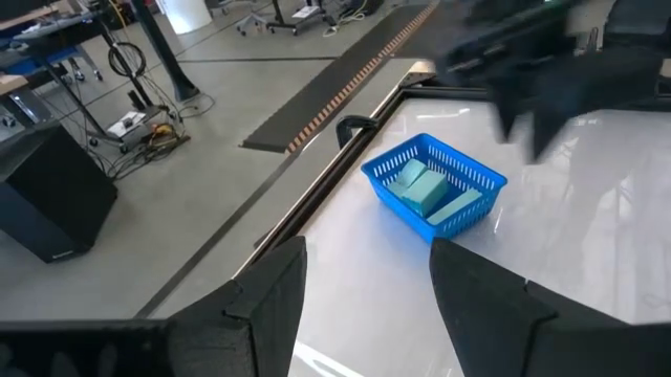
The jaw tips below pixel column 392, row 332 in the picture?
No.

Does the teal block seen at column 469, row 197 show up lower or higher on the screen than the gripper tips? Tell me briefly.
The teal block seen at column 469, row 197 is higher in the image.

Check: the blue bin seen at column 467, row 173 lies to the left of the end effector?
no

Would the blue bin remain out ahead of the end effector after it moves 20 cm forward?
yes

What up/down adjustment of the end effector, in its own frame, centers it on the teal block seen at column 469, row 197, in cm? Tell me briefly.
Go 9.4 cm down.

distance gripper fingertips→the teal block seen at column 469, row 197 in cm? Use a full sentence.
Measured from the fingertips, the teal block seen at column 469, row 197 is 34.5 cm away.

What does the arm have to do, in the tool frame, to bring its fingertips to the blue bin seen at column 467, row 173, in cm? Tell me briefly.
You'd move 15.5 cm right, 7.2 cm down and 32.6 cm forward.

